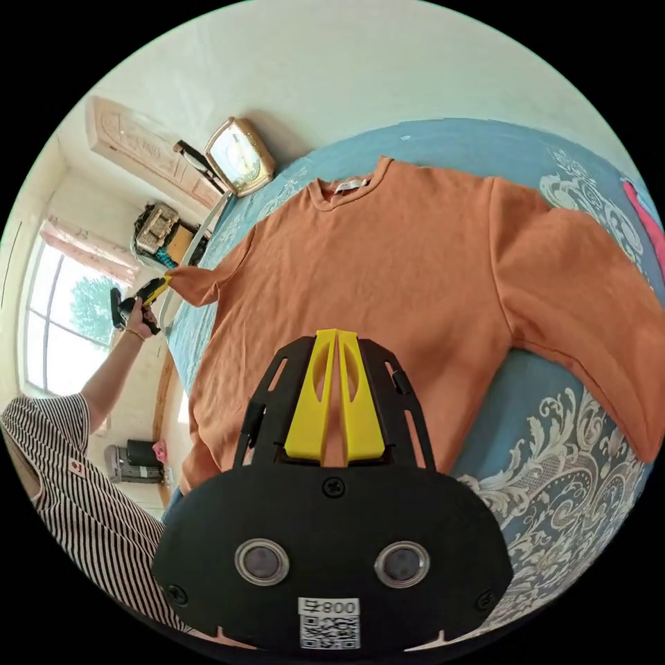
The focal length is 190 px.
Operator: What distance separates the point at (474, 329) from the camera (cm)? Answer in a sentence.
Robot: I'd say 18.0 centimeters.
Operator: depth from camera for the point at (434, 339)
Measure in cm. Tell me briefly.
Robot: 21.0 centimeters.
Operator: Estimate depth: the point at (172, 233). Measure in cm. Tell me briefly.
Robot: About 185.1 centimeters from the camera.
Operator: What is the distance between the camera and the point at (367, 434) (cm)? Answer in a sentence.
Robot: I'd estimate 6.5 centimeters.
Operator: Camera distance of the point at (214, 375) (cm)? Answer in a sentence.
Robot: It's about 48.4 centimeters away.
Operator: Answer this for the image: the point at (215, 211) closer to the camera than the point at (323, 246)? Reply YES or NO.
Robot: NO
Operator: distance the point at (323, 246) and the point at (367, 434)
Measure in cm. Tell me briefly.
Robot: 39.1 centimeters or so.
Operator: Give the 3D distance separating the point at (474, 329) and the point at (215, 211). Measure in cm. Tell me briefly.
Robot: roughly 145.8 centimeters
